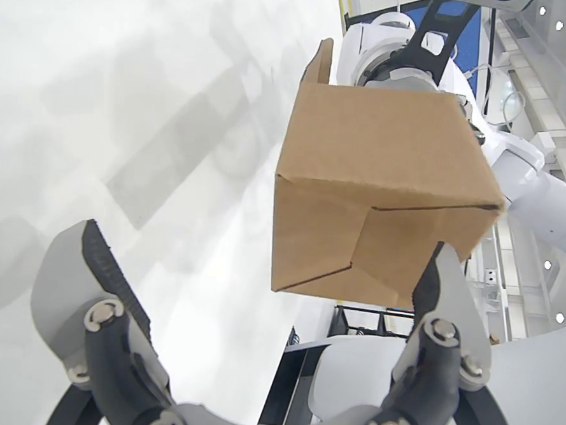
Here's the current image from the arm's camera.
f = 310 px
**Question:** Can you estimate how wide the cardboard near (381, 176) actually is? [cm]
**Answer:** 7.8 cm or so.

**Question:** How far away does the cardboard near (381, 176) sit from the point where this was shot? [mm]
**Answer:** That's 104 mm.

